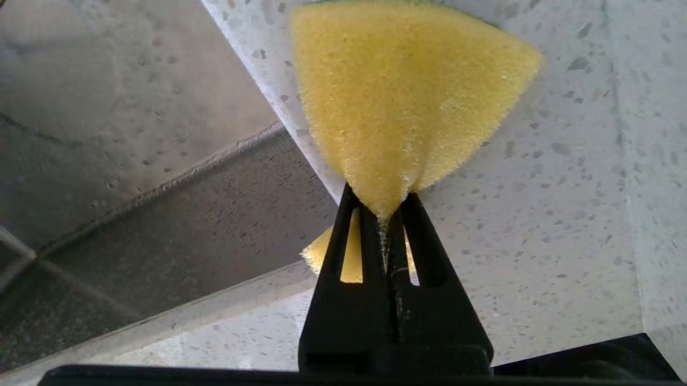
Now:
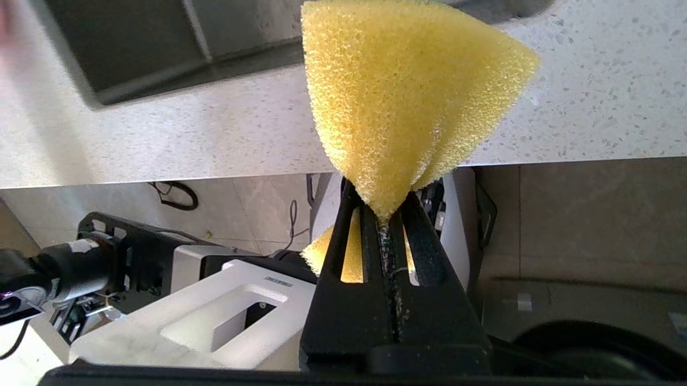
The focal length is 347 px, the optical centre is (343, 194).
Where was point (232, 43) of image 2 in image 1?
[48, 237]
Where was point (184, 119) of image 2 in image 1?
out of view
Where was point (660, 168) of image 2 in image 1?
hidden
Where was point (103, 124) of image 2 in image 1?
out of view
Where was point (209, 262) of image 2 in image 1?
out of view
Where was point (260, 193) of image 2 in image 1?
hidden
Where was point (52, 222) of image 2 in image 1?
out of view
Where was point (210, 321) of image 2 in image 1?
out of view
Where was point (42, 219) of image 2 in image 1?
out of view
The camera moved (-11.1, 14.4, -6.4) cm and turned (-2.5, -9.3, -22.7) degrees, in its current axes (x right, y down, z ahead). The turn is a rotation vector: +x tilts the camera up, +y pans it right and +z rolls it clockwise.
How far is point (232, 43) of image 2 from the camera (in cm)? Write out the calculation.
In image 1: (48, 237)
Lens distortion: small
Without the rotation = (48, 237) rotated by (2.5, 9.3, 22.7) degrees = (140, 124)
Parallax in x = 140 - 232 = -92 px
Pixels from centre = 140 - 343 = -203 px
Depth = (focal length * move right - pixels from centre * move ahead) / parallax = (347 * (-11.1) - (-203) * (-6.4)) / (-92) = (-3851.7 - 1299.2) / (-92) = -5150.9 / (-92) = 56.0 cm
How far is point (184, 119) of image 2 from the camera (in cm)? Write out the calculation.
In image 1: out of view, so can't triangulate
Depth by eye ~ 37.4 cm
